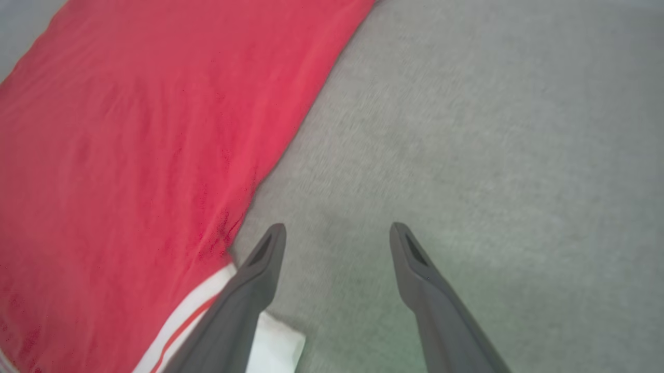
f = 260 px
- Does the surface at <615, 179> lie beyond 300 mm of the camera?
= No
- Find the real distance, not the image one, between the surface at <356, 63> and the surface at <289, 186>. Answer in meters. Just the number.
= 0.120
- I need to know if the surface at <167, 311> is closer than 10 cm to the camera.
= No
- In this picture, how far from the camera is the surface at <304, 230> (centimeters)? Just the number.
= 16.4
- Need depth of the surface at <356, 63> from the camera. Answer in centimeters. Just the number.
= 21.3
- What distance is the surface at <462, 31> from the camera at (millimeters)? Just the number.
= 220
